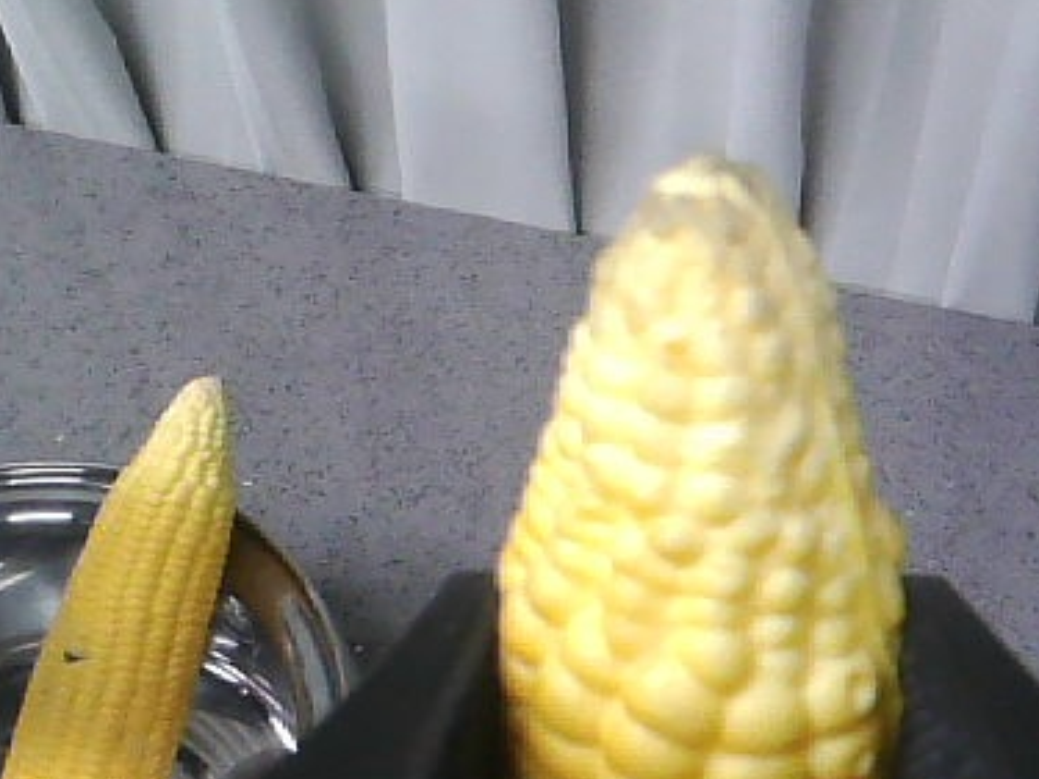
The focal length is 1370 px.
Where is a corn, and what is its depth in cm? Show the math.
Location: (109, 694)
Opposite edges: (47, 637), (196, 680)
Size in pixels = √((196 - 47)² + (680 - 637)²) = 155 px
Real size ≈ 4.6 cm
Depth = focal length · real size / size in pixels = 1370 · 4.6 / 155 = 40.7 cm
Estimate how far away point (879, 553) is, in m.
0.108
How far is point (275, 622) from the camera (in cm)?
45.0
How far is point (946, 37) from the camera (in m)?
0.605
